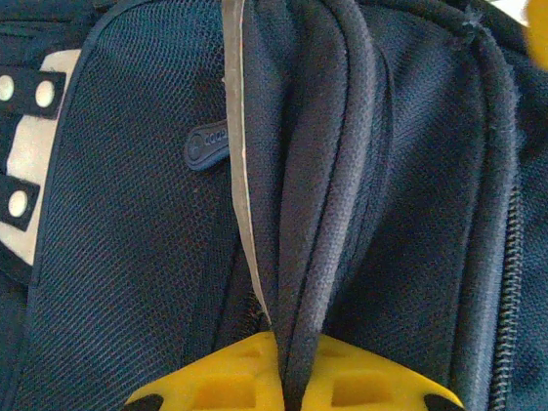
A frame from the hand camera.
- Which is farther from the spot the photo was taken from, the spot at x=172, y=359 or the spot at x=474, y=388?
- the spot at x=172, y=359
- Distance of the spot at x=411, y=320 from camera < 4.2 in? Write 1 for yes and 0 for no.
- 1
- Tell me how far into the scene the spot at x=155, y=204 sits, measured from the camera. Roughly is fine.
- 5 in
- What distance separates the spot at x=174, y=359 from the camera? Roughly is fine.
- 4 in
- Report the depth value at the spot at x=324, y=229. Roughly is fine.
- 3 in
